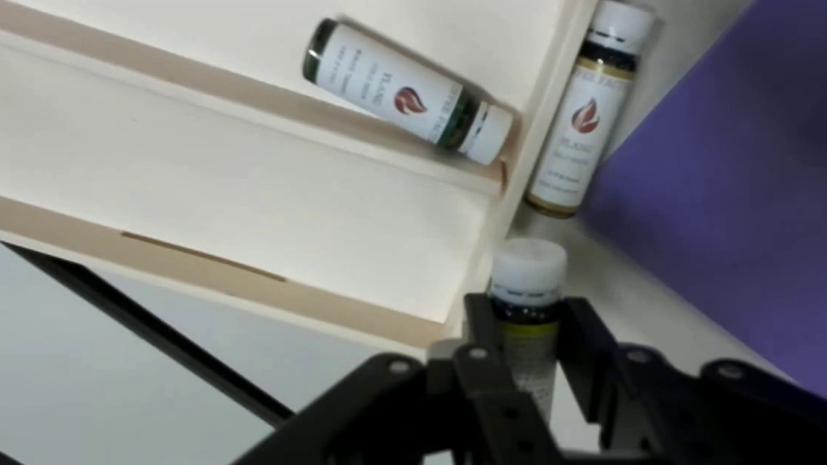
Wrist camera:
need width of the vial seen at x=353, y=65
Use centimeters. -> About 2.3 centimeters.
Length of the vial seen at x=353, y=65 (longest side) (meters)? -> About 0.078 meters.
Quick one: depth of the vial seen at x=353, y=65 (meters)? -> About 0.193 meters.
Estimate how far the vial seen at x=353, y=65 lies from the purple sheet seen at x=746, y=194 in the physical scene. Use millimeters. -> About 166 millimeters.
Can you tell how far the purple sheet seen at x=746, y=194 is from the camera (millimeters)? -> About 226 millimeters.
